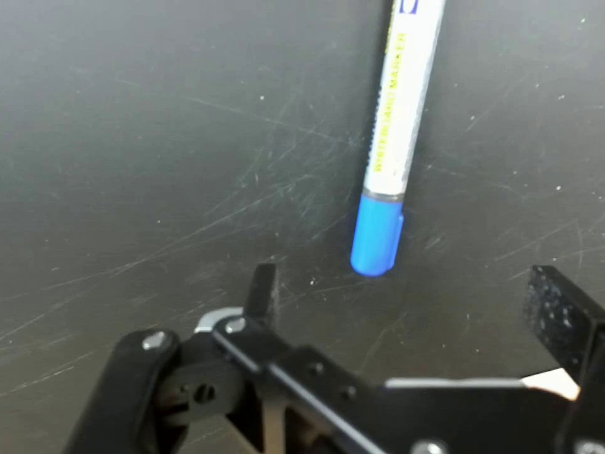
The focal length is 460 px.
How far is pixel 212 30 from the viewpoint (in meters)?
0.18

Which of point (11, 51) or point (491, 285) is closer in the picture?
point (11, 51)

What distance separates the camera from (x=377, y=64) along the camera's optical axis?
189mm

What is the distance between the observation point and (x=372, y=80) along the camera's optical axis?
19.1cm

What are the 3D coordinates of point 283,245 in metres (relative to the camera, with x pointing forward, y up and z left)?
(0.218, -0.009, 0.009)

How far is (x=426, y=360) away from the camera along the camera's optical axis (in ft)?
0.80

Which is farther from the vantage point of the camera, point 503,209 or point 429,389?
point 503,209

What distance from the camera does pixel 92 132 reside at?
200 mm

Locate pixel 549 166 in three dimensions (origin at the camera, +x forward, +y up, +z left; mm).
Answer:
(203, 27, -110)

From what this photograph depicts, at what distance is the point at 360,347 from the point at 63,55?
0.19 metres

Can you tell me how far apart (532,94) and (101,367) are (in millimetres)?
245

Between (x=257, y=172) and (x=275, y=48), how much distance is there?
5.2cm

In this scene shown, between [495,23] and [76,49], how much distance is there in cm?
16.7

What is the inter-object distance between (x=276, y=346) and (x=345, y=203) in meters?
0.12

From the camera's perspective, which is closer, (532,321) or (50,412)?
(532,321)

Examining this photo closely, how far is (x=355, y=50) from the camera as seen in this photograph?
0.19 meters

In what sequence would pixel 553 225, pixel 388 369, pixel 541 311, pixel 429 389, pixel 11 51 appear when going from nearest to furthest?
pixel 429 389
pixel 541 311
pixel 11 51
pixel 553 225
pixel 388 369

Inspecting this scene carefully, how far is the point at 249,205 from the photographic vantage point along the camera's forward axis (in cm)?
21.1

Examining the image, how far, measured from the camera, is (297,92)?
19.3 cm

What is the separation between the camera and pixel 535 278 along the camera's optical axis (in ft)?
0.50

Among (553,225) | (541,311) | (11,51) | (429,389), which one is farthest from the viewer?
(553,225)

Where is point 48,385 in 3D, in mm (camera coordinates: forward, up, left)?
(249, -84, 134)

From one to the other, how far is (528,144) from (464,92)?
38 mm
